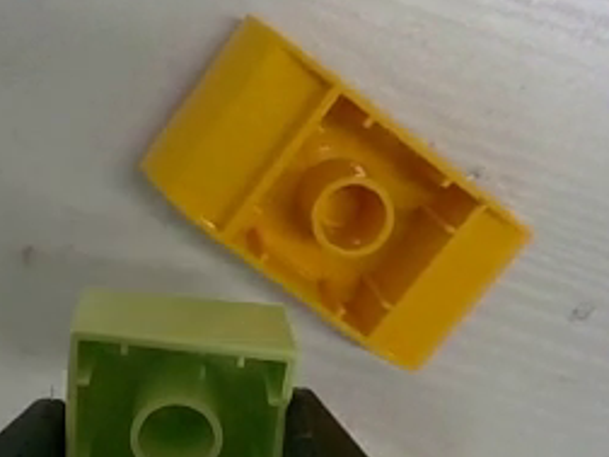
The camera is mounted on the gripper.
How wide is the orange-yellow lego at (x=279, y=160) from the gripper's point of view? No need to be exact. Around 3cm across.
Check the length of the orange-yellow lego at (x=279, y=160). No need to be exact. About 6cm, I think.
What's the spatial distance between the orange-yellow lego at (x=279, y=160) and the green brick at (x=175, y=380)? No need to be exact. roughly 4cm
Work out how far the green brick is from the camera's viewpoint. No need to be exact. 13cm.
